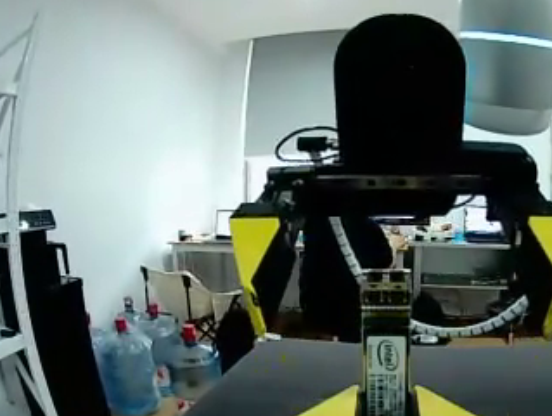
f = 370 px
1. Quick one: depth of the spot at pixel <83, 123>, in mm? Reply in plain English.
Measured from the camera, the spot at pixel <83, 123> is 1967 mm away.
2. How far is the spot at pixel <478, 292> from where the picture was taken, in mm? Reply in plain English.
The spot at pixel <478, 292> lies at roughly 2390 mm from the camera.
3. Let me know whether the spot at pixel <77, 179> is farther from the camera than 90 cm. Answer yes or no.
Yes
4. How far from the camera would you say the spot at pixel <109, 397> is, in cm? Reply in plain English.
In camera coordinates, the spot at pixel <109, 397> has a depth of 153.2 cm.
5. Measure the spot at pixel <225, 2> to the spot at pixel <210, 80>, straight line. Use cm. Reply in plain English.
The Euclidean distance from the spot at pixel <225, 2> to the spot at pixel <210, 80> measures 82.3 cm.
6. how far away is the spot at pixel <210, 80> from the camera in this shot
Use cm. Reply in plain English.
In this image, the depth of the spot at pixel <210, 80> is roughly 326.1 cm.
